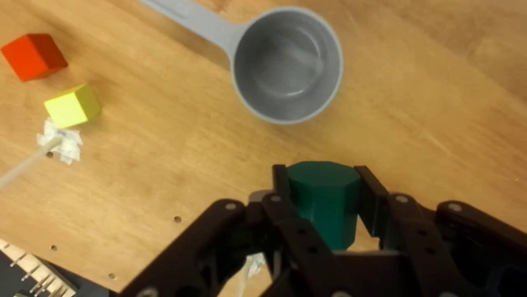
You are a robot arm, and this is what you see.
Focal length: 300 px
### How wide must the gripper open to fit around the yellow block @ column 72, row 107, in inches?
roughly 1.3 inches

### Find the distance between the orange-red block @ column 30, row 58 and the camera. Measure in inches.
roughly 10.7 inches

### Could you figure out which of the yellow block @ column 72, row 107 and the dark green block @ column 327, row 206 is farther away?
the yellow block

